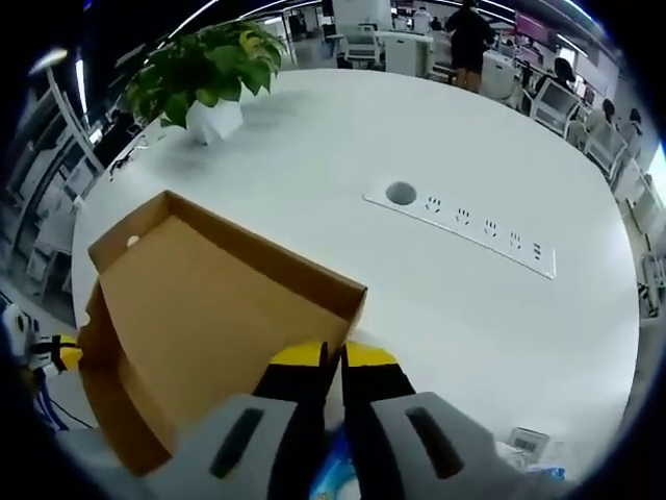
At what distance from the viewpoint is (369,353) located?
3.76 inches

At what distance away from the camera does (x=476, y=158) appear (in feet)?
0.981

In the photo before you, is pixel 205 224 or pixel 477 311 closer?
pixel 477 311

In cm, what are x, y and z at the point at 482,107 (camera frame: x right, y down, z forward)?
(41.5, -38.6, 41.3)

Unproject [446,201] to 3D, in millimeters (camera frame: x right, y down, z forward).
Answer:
(150, -59, 259)

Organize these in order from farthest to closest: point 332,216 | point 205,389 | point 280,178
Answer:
point 280,178
point 332,216
point 205,389

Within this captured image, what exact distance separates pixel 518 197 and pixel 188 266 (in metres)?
0.460

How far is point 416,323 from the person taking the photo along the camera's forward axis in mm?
191

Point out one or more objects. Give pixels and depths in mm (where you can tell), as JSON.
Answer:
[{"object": "table", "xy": [302, 156], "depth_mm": 341}, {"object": "small label", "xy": [527, 443]}, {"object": "socket strip", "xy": [468, 221], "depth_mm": 240}]

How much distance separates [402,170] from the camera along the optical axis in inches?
11.71

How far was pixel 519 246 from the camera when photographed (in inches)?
8.27

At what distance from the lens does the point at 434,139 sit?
335 millimetres

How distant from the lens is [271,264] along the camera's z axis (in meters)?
0.180

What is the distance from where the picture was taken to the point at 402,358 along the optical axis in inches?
6.93

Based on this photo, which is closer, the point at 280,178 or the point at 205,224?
the point at 205,224

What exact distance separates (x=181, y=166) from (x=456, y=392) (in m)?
0.646

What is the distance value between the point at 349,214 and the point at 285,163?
6.16 inches

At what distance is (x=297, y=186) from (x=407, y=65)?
273.4 centimetres
